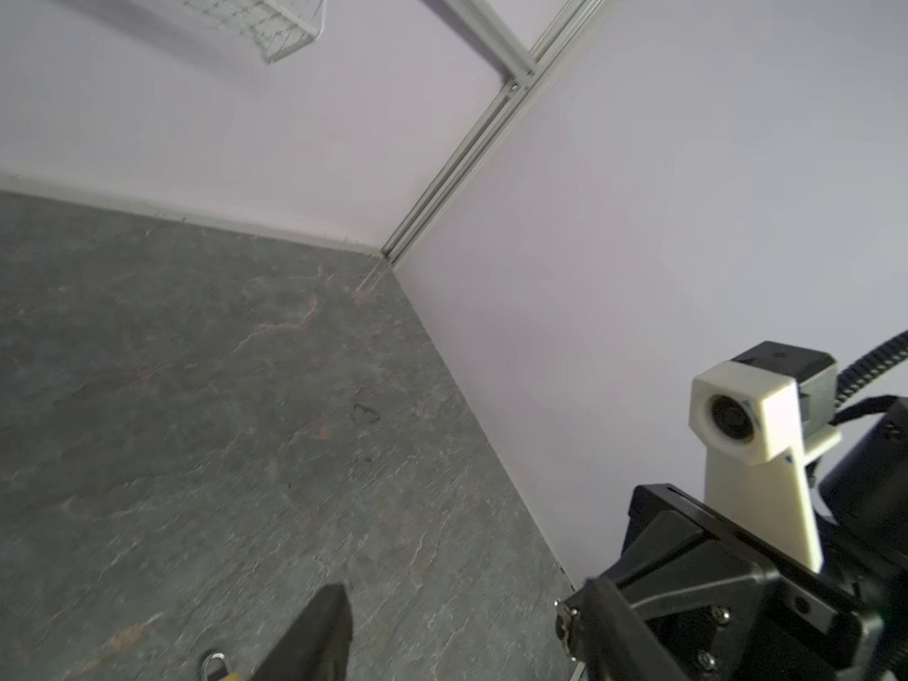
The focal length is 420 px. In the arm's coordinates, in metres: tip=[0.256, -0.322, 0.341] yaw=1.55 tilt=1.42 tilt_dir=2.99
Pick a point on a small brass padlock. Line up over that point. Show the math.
Small brass padlock: at (220, 680)
Where the gripper would land: below the image
Error right in the image ≈ 0.040 m
Error up in the image ≈ 0.073 m
Image right, in the arm's axes = (cos(yaw), sin(yaw)) = (cos(1.55), sin(1.55)) = (0.021, 1.000)
Image up, in the arm's axes = (-sin(yaw), cos(yaw)) = (-1.000, 0.021)
Move = error right · image right + error up · image up = 0.040 · (0.021, 1.000) + 0.073 · (-1.000, 0.021) = (-0.072, 0.042) m
Target = tip + move = (0.256, -0.322) + (-0.072, 0.042) = (0.184, -0.280) m
Distance to move = √((-0.072)² + 0.042²) = 0.083 m
Lined up before moving (within 0.02 m)? 0.083 ≥ 0.02, so no
